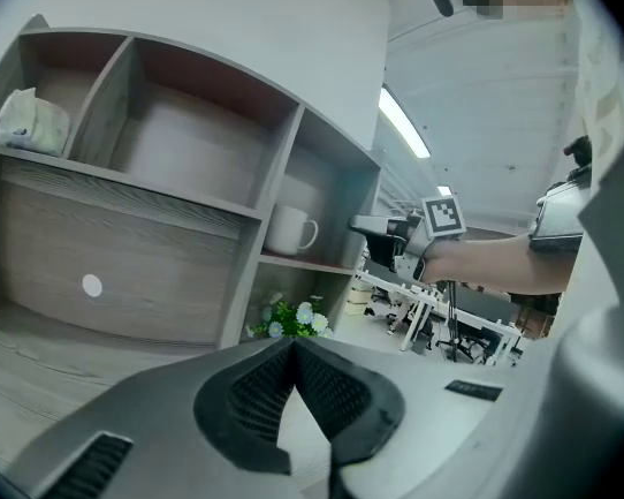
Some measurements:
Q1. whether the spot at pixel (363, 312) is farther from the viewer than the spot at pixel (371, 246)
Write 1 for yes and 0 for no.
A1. 1

